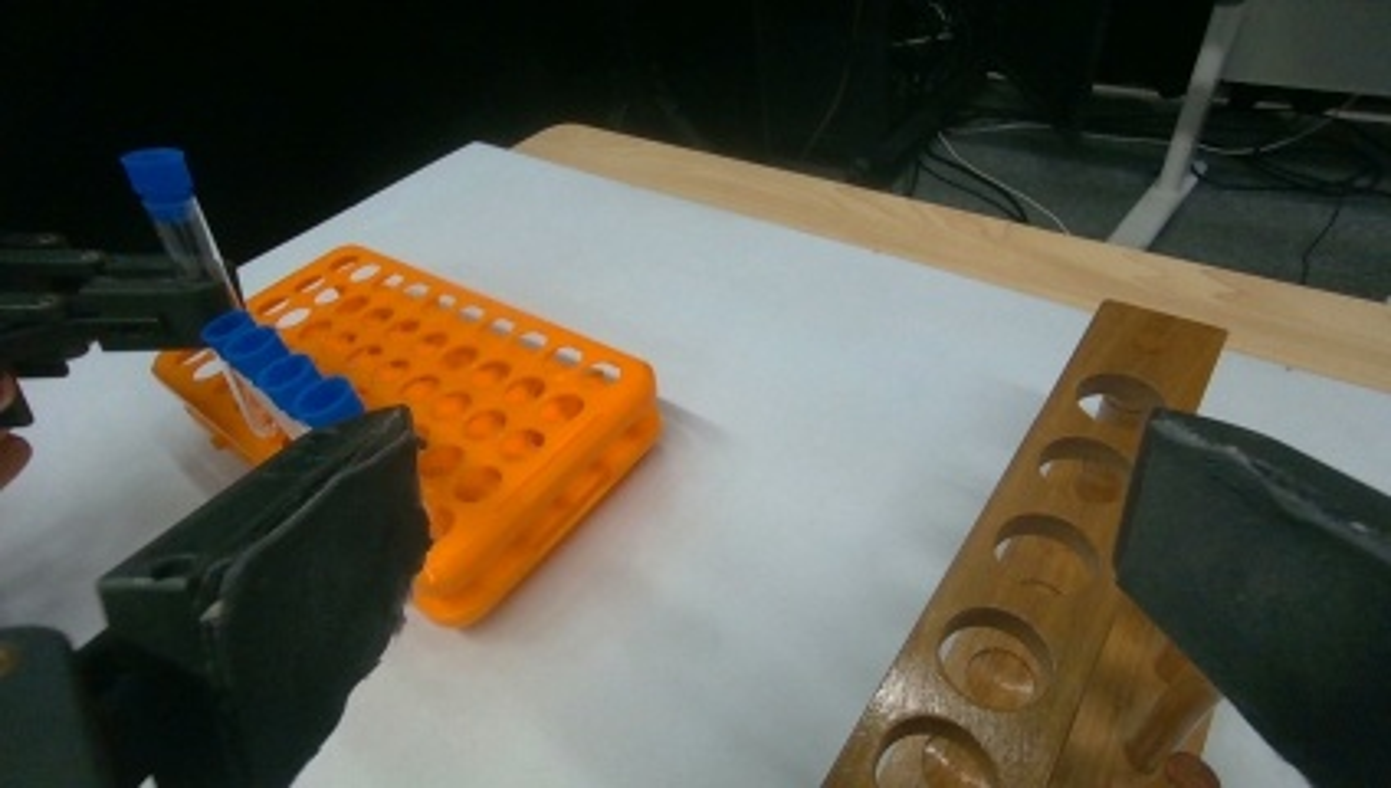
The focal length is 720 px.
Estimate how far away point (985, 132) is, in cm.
185.3
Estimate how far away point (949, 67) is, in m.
1.77
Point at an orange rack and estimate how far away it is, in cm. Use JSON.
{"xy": [533, 402], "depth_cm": 30.6}
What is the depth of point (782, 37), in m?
1.45
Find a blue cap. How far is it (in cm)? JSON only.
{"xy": [155, 172], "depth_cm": 22.0}
